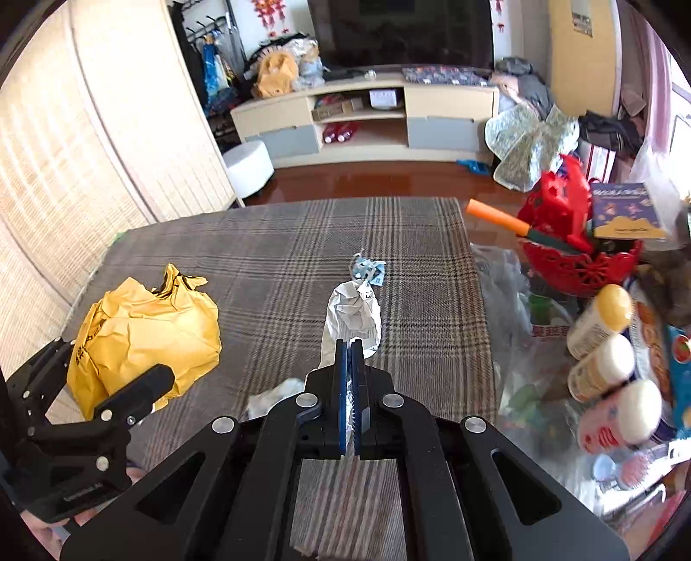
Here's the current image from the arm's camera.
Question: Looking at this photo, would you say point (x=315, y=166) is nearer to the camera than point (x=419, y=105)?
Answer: No.

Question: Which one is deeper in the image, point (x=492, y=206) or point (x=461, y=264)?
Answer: The more distant is point (x=492, y=206).

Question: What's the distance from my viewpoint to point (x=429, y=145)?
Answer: Point (x=429, y=145) sits about 122.0 centimeters away.

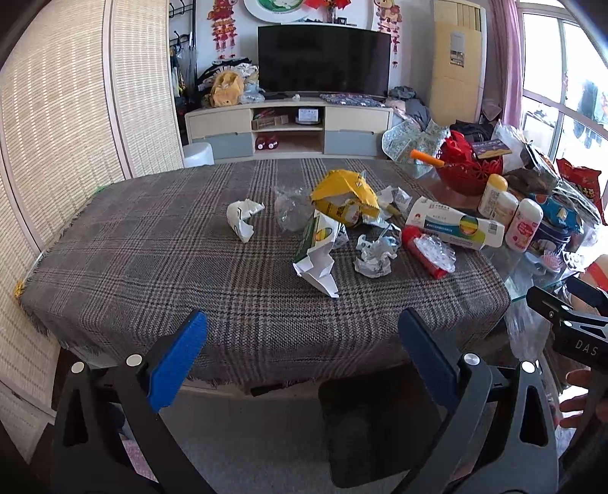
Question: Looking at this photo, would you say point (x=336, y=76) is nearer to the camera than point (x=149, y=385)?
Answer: No.

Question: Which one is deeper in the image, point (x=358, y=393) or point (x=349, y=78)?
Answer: The more distant is point (x=349, y=78).

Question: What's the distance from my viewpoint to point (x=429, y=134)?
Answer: Point (x=429, y=134) sits about 143.3 centimeters away.

